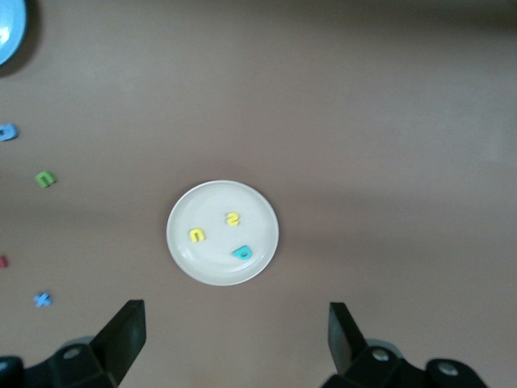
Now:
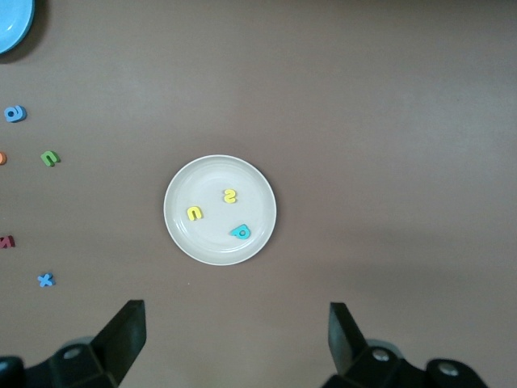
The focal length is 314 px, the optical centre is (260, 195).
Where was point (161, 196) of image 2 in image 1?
[163, 219]
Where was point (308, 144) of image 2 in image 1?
[310, 169]
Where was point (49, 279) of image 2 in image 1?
[46, 298]
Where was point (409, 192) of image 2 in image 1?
[402, 216]
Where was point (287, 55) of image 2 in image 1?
[292, 82]
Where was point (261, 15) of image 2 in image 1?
[267, 40]
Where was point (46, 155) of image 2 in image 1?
[41, 176]
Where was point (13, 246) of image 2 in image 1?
[6, 266]
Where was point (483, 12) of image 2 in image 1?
[479, 48]
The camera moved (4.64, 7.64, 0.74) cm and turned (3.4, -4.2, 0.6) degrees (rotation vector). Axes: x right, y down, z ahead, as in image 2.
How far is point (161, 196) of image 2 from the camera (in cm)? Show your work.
Same point in image 1: (163, 219)
Lens distortion: small
Without the rotation = (163, 219) rotated by (-3.4, 4.2, -0.6) degrees = (188, 238)
Parallax in y = 238 - 196 = 42 px
Pixels from centre = 238 - 195 = 43 px
Depth = (focal length * move down - pixels from centre * move ahead) / parallax = (314 * 7.64 - 43 * 0.74) / 42 = (2398.96 - 31.82) / 42 = 2367.14 / 42 = 56.4 cm
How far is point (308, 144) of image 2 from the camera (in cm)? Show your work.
Same point in image 1: (310, 169)
Lens distortion: small
Without the rotation = (310, 169) rotated by (-3.4, 4.2, -0.6) degrees = (334, 187)
Parallax in y = 187 - 144 = 43 px
Pixels from centre = 187 - 195 = -8 px
Depth = (focal length * move down - pixels from centre * move ahead) / parallax = (314 * 7.64 - (-8) * 0.74) / 43 = (2398.96 - (-5.92)) / 43 = 2404.88 / 43 = 55.9 cm
